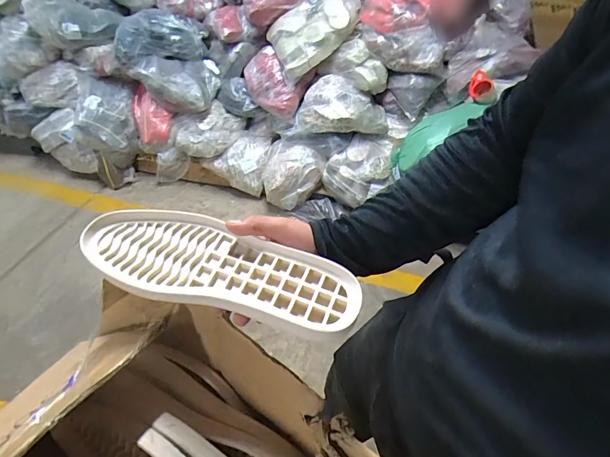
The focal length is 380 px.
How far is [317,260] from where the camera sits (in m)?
0.37

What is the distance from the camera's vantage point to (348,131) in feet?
5.19

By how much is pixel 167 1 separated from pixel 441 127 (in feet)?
4.04

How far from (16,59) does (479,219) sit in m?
1.93

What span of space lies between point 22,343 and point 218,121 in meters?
1.13

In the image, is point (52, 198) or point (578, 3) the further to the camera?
point (578, 3)

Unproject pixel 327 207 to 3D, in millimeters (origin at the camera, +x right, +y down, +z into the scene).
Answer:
(96, -92, 1623)

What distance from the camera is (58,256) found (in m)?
1.56

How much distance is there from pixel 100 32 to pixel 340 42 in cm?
97.6

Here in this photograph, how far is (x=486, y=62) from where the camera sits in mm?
1563

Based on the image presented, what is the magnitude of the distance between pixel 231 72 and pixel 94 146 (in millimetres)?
676

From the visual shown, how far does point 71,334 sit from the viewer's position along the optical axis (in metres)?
1.34

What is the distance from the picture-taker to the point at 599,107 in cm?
20.5

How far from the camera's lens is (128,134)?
1657 mm

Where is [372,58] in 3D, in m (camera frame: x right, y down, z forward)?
(0.285, -0.714, 1.586)

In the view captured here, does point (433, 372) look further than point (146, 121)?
No

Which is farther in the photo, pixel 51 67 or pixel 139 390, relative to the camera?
pixel 51 67

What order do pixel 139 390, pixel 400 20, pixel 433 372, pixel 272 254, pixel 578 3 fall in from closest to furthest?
pixel 433 372 < pixel 272 254 < pixel 139 390 < pixel 400 20 < pixel 578 3

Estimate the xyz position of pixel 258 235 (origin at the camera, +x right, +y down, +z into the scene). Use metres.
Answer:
(-0.048, 0.008, 0.390)

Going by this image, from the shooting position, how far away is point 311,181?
1.63 metres

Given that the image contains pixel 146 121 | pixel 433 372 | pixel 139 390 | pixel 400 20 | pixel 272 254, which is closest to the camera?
pixel 433 372

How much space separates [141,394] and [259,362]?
0.460 ft

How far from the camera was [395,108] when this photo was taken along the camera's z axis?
166.4 cm
